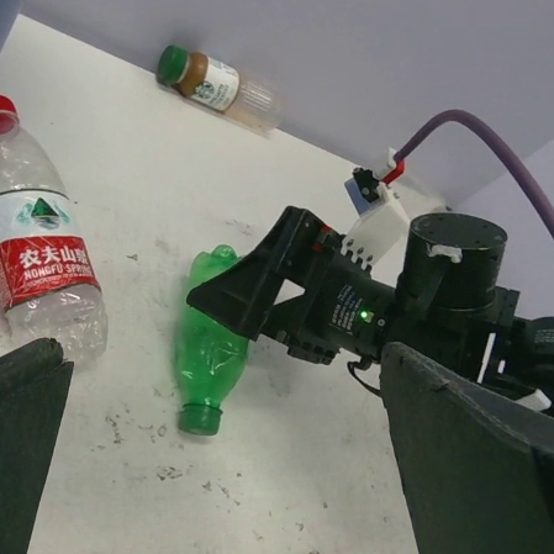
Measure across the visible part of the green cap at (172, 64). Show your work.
Real span ≈ 4.4 cm
Edges: (167, 84), (177, 46)
Apparent span = √((177 - 167)² + (84 - 46)²) = 39 px
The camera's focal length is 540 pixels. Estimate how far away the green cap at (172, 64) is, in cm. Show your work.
Distance from the camera = focal length · real span / apparent span = 540 · 4.4 / 39 = 60.9 cm
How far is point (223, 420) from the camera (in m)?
0.457
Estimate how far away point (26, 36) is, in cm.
54.6
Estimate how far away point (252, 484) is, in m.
0.442
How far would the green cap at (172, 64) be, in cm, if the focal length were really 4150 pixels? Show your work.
Distance from the camera = focal length · real span / apparent span = 4150 · 4.4 / 39 = 468.2 cm
